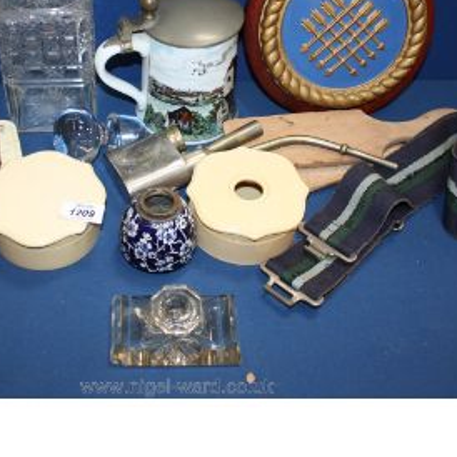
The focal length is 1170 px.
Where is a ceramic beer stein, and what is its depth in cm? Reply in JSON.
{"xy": [180, 60], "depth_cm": 114.5}
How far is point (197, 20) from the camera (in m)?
1.133
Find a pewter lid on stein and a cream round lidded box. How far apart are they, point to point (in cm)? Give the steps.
Pewter lid on stein: pixel (195, 17), depth ≈ 113.5 cm
Cream round lidded box: pixel (44, 210), depth ≈ 109.9 cm
Offset in the image plane ≈ 23.5 cm
Depth offset = 113.5 - 109.9 = 3.6 cm
Total distance = √(offset in the image plane² + depth offset²) = √(23.5² + 3.6²) = 23.8 cm
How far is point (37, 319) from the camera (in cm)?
107.3
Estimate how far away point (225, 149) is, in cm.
117.2
